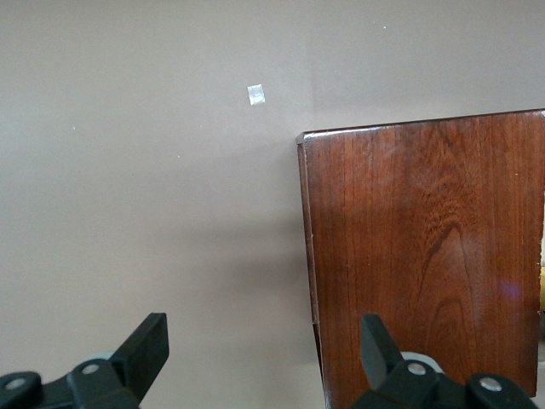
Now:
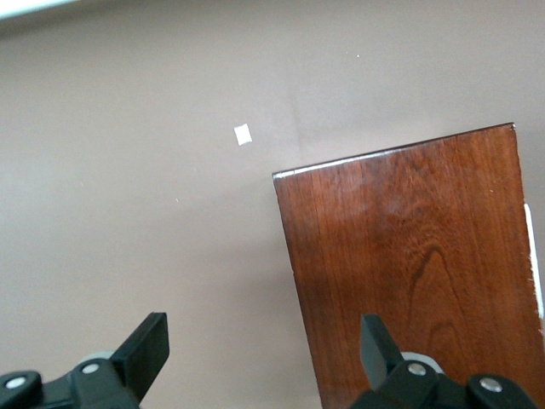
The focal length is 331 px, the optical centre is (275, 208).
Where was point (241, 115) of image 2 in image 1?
[256, 75]
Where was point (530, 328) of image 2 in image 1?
[529, 309]
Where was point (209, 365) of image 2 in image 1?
[196, 329]
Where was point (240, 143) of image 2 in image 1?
[252, 103]
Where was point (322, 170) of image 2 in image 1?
[355, 135]
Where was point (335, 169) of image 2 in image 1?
[369, 134]
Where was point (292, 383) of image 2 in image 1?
[278, 351]
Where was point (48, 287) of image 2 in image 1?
[25, 236]
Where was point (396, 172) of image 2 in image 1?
[429, 145]
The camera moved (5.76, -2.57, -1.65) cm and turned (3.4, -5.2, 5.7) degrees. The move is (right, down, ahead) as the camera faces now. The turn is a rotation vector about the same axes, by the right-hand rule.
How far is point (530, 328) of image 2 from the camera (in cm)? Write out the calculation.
In image 1: (529, 309)
Lens distortion: small
Without the rotation = (529, 309) rotated by (-3.4, 5.2, -5.7) degrees = (597, 310)
Parallax in x = 597 - 530 = 67 px
Pixels from centre = 597 - 275 = 322 px
Depth = (focal length × move right - pixels from centre × move ahead) / parallax = (331 × 5.76 - 322 × (-1.65)) / 67 = (1906.56 - (-531.3)) / 67 = 2437.86 / 67 = 36.4 cm
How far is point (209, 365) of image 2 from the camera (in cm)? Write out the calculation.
In image 1: (196, 329)
Lens distortion: small
Without the rotation = (196, 329) rotated by (-3.4, 5.2, -5.7) degrees = (239, 356)
Parallax in x = 239 - 209 = 30 px
Pixels from centre = 239 - 275 = -36 px
Depth = (focal length × move right - pixels from centre × move ahead) / parallax = (331 × 5.76 - (-36) × (-1.65)) / 30 = (1906.56 - 59.4) / 30 = 1847.16 / 30 = 61.6 cm
